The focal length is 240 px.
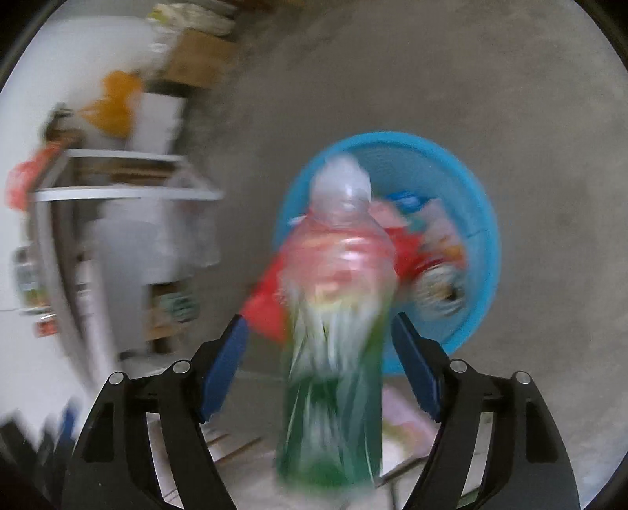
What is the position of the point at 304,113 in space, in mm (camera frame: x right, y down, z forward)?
(-41, -359, 529)

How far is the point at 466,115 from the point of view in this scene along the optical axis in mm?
310

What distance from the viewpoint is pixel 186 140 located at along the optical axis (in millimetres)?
982

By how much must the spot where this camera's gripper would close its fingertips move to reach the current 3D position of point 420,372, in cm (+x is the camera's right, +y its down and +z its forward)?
(3.7, 0.8, -4.9)

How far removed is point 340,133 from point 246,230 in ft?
1.258

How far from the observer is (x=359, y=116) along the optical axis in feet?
1.452

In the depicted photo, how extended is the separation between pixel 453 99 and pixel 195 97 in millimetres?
1226

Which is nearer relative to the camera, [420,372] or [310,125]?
[420,372]

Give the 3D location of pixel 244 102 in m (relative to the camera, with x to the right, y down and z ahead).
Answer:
(-0.266, -0.537, 0.685)

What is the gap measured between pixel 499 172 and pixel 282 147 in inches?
19.75

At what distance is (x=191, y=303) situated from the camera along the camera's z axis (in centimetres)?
95.0

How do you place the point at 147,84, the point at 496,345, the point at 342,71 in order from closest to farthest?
the point at 496,345
the point at 342,71
the point at 147,84

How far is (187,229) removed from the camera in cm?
85.4

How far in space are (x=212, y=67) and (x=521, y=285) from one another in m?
1.263

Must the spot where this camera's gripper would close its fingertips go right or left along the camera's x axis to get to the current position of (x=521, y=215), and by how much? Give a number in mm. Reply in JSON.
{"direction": "right", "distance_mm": 302}

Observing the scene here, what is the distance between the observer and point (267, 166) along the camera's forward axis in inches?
24.33

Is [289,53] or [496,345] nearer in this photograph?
[496,345]

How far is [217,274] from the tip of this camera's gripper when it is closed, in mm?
765

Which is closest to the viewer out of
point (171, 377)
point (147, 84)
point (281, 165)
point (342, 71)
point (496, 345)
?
point (171, 377)

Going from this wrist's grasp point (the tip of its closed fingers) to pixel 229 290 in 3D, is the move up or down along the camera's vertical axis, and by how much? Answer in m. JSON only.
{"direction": "down", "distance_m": 0.075}

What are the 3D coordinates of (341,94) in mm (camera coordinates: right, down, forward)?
(46, -369, 461)

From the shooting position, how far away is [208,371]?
75mm

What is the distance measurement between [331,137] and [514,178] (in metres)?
0.379

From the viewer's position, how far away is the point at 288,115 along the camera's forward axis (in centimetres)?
56.2

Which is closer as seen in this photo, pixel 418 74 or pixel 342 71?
pixel 418 74

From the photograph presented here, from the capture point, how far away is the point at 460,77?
29.9cm

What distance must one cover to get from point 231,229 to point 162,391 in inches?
28.41
